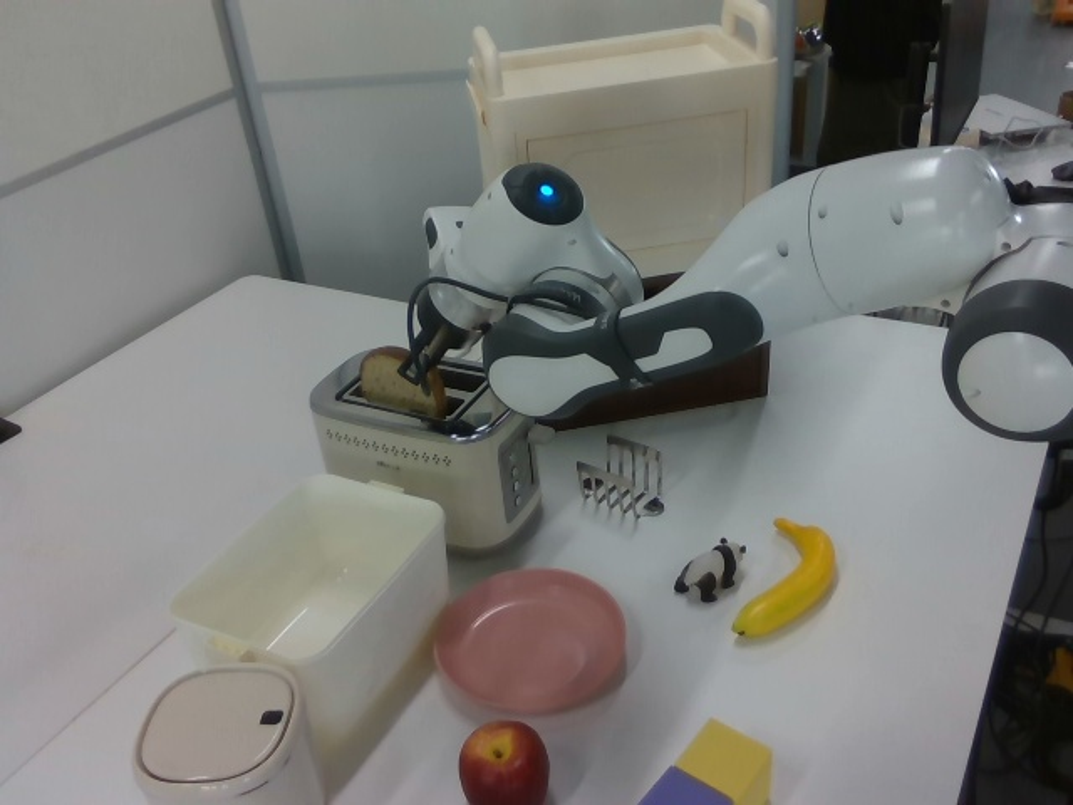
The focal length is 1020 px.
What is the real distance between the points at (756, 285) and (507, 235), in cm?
22.9
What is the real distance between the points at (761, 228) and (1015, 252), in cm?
16.6
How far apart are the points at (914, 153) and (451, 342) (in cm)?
48.6
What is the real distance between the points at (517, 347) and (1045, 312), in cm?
39.4
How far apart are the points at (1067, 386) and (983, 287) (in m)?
0.089
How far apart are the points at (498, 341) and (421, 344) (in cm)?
20.6
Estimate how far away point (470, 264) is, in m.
0.907
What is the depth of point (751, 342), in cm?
75.1
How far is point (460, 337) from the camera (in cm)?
100.8
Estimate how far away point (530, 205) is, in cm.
84.4
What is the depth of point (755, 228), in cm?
73.6
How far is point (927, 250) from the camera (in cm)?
66.4
